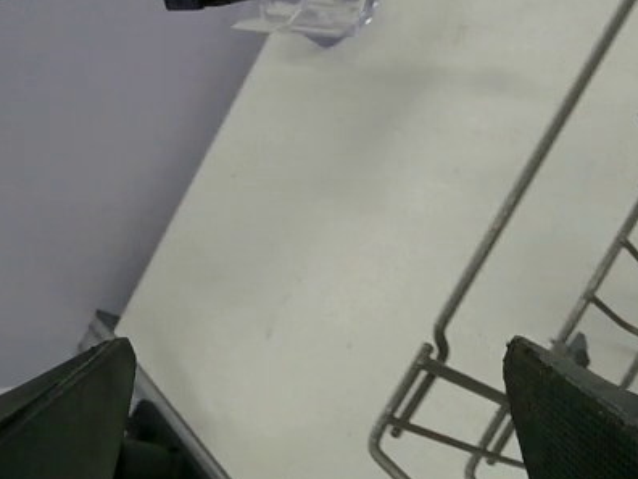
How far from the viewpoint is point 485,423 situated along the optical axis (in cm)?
38.1

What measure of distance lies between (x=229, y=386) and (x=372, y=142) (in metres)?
0.25

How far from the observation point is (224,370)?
22.90 inches

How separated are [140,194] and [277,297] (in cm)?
29.9

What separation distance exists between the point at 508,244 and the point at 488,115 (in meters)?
0.11

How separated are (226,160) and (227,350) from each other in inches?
9.35

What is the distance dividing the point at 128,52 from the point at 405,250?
1.411 ft

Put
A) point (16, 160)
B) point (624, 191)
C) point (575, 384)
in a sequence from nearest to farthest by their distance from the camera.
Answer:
point (575, 384) → point (624, 191) → point (16, 160)

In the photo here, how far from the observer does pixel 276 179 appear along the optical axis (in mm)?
640

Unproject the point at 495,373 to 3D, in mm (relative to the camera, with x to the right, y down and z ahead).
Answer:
(110, 83, 390)

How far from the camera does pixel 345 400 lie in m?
0.47

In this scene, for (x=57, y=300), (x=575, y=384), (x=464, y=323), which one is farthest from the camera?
(x=57, y=300)

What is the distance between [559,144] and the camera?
1.384ft

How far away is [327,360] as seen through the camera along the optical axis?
0.49 m

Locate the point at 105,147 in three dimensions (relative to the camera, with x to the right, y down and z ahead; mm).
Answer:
(-248, -106, 739)

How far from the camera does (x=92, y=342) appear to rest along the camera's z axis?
0.77 meters

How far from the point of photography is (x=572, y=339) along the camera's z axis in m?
0.28

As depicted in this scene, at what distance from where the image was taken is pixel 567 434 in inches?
4.12

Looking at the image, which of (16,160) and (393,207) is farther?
(16,160)

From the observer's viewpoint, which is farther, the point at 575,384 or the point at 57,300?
the point at 57,300

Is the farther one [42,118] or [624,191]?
[42,118]

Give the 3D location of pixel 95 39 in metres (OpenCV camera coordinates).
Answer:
(-0.244, -0.218, 0.699)

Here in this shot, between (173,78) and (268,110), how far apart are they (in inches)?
5.54
